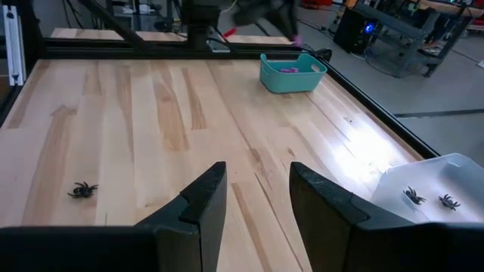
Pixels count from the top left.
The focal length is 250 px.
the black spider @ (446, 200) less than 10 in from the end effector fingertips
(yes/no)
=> No
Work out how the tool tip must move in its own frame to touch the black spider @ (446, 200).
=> Right: 12.9 in; down: 7.3 in; forward: 9.4 in
